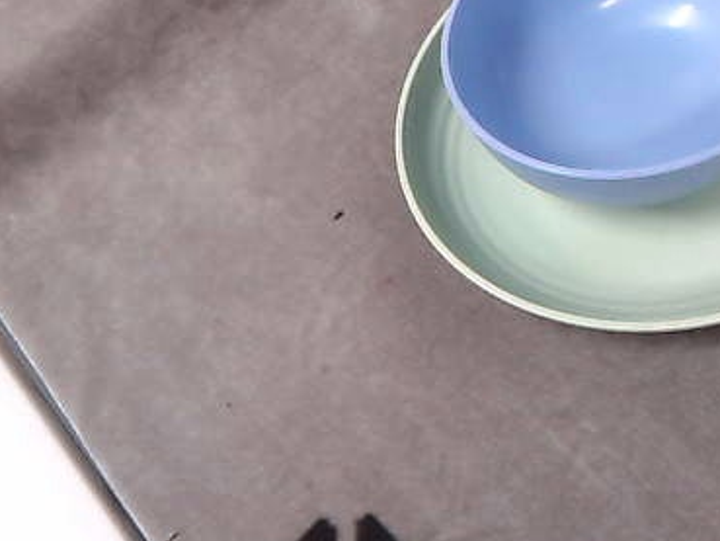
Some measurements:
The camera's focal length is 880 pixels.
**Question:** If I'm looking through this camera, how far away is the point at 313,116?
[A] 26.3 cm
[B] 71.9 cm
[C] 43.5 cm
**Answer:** [C] 43.5 cm

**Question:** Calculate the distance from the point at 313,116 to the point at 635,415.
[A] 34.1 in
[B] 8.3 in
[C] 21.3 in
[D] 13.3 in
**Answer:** [B] 8.3 in

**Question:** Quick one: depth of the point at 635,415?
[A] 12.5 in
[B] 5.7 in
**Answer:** [A] 12.5 in

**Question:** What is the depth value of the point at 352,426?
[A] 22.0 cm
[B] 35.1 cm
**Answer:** [B] 35.1 cm

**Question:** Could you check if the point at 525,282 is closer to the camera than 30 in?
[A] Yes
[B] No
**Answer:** [A] Yes

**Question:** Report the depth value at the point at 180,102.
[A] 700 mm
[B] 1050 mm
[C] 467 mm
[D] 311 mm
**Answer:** [C] 467 mm

